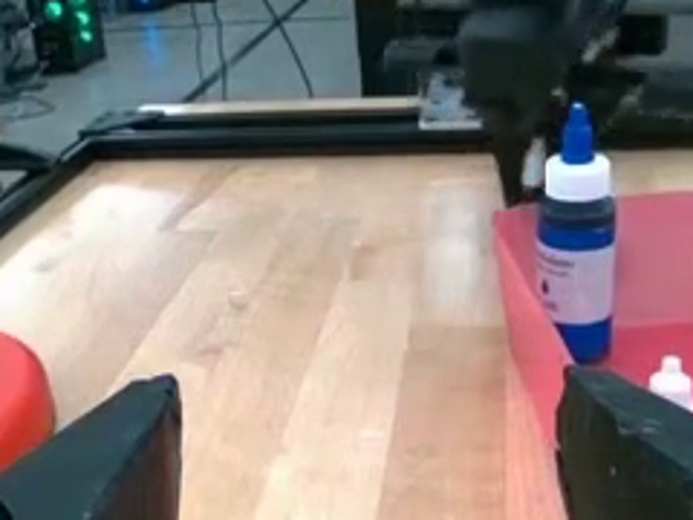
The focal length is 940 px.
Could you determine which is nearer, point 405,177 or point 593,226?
point 593,226

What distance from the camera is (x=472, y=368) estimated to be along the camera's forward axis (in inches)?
17.75

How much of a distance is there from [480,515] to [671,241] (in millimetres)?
180

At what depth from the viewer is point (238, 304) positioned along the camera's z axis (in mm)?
528

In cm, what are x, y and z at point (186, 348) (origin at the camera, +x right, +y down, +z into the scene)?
(-8.4, 4.6, 48.5)

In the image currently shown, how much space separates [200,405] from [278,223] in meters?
0.22

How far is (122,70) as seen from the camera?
11.625 ft

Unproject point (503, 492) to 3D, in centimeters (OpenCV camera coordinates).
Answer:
(6.0, 8.9, 36.8)

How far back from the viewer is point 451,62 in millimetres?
535

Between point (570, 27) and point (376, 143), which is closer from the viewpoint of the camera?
point (570, 27)

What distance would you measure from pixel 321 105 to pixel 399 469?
1.673 feet

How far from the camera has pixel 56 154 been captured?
746 millimetres

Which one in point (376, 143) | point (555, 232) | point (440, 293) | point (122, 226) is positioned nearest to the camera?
point (555, 232)

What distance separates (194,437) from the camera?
0.41 m

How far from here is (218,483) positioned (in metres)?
0.38

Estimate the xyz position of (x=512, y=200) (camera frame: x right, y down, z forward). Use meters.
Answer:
(0.097, -0.035, 0.561)

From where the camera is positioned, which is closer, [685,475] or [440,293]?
[685,475]

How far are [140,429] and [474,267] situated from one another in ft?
1.55

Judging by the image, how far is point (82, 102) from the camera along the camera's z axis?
317.1 centimetres

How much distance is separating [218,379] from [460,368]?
117 mm

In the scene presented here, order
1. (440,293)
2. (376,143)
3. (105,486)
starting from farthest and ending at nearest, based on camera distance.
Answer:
(376,143)
(440,293)
(105,486)

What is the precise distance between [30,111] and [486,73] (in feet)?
9.62

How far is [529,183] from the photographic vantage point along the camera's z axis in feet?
1.79
